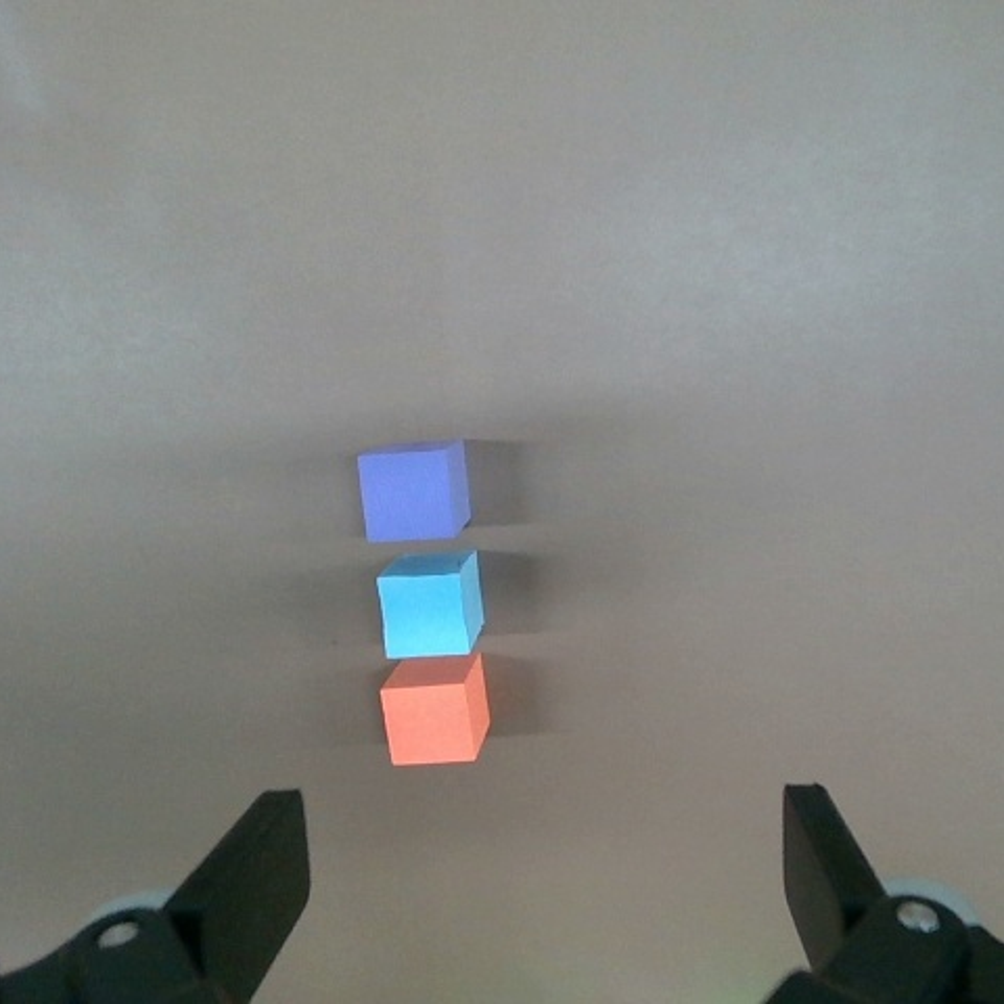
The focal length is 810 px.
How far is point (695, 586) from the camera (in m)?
0.609
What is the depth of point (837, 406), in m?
0.575
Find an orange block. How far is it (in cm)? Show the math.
Position in the image: (436, 712)
Edge pixels: (383, 716), (487, 706)
Size in pixels = √((487 - 383)² + (716 - 706)²) = 104 px
Actual size ≈ 7.6 cm
Distance from the camera = focal length · actual size / size in pixels = 810 · 7.6 / 104 = 59.2 cm
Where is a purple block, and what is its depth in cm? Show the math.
Position in the image: (415, 492)
Edge pixels: (410, 446), (420, 539)
Size in pixels = √((420 - 410)² + (539 - 446)²) = 94 px
Actual size ≈ 6.4 cm
Distance from the camera = focal length · actual size / size in pixels = 810 · 6.4 / 94 = 55.1 cm
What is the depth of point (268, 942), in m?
0.129
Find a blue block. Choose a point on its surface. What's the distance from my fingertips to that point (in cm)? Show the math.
Where the fingertips would meet: pixel (545, 800), depth ≈ 16.4 cm
Blue block: pixel (431, 607), depth ≈ 55.7 cm
Ahead = object depth - fingertip depth = 55.7 - 16.4 = 39.3 cm
Right of the fingertips ≈ -10.4 cm
Down from the fingertips ≈ 1.1 cm
Total distance = √(ahead² + right² + down²) = √(39.3² + (-10.4)² + 1.1²) = 40.7 cm
